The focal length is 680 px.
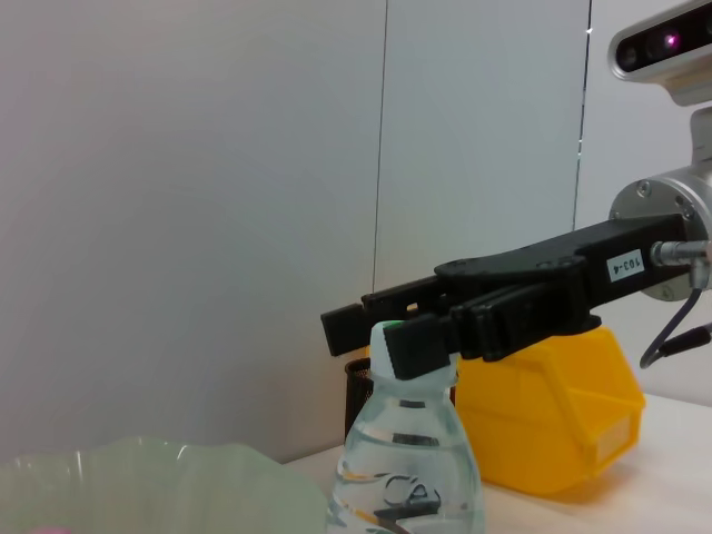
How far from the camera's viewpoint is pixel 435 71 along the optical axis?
2.263 ft

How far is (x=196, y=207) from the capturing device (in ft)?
1.628

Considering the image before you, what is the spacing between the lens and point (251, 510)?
16.61 inches

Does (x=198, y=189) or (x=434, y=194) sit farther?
(x=434, y=194)

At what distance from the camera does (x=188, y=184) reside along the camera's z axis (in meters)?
0.490

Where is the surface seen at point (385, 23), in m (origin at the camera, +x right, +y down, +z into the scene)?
(0.034, -0.227, 0.629)

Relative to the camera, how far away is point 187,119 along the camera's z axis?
0.484m

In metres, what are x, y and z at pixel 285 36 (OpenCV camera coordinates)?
(-0.050, -0.186, 0.543)

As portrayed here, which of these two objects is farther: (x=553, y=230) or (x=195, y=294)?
(x=553, y=230)

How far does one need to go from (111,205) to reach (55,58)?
0.095 meters

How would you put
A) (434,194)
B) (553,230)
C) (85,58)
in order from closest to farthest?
(85,58) → (434,194) → (553,230)

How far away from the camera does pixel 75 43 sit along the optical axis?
0.423 m

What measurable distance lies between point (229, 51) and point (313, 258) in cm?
18.3

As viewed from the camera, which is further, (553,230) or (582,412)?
(553,230)

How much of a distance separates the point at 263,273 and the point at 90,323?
0.145 meters

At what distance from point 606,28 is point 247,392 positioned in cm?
68.3

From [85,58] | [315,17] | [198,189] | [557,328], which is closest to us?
[557,328]

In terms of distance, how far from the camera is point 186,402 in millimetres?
507

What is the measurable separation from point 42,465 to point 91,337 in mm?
84

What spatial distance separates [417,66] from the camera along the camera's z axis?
26.31 inches

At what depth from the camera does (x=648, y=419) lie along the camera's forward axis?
76.2 centimetres

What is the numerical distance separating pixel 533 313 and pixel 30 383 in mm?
316

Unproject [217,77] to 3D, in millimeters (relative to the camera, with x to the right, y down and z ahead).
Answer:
(-96, -141, 499)
